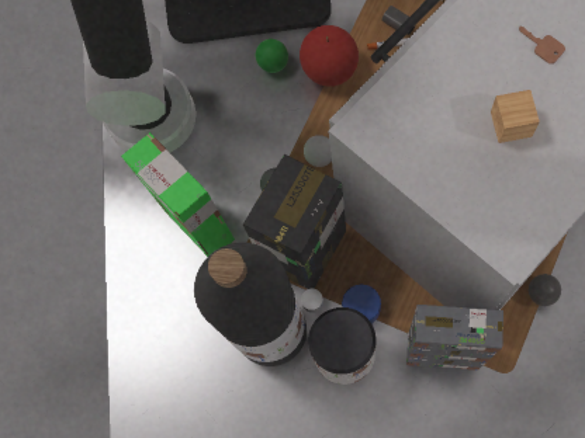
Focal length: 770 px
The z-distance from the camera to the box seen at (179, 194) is 32.2 inches.
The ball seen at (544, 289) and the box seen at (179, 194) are 17.2 inches apart.
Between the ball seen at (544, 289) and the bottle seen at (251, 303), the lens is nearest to the bottle.
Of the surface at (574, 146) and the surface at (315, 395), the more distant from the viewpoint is the surface at (315, 395).
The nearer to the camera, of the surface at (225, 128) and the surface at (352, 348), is the surface at (352, 348).
